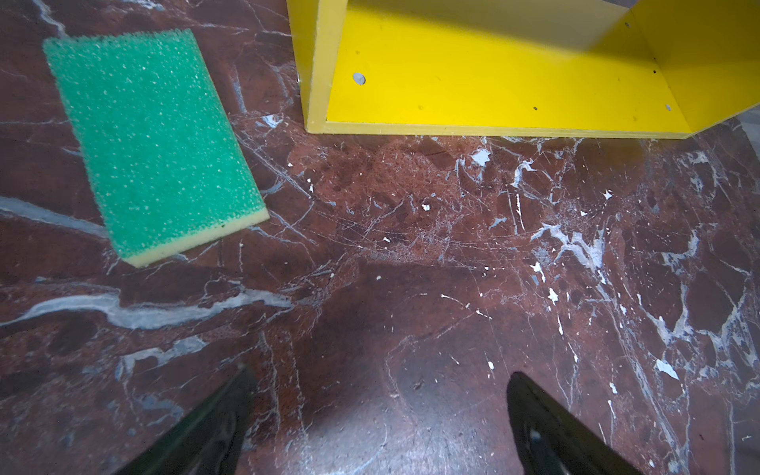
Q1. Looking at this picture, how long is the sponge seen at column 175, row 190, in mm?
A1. 115 millimeters

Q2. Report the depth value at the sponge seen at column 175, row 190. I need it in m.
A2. 0.135 meters

